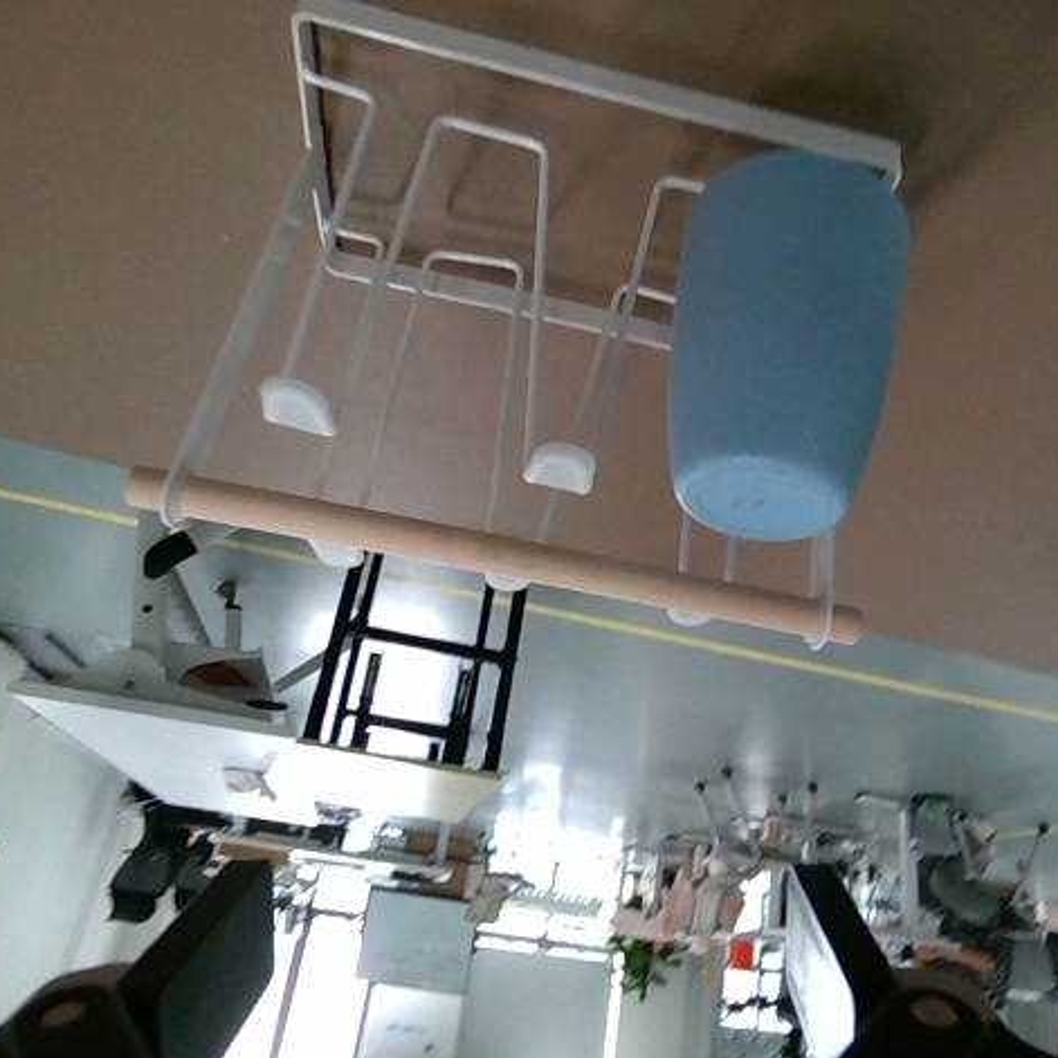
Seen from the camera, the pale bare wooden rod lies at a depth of 29 cm.
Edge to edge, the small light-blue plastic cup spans 7 cm.
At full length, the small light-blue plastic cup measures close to 12 cm.
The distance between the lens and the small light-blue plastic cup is 25 cm.
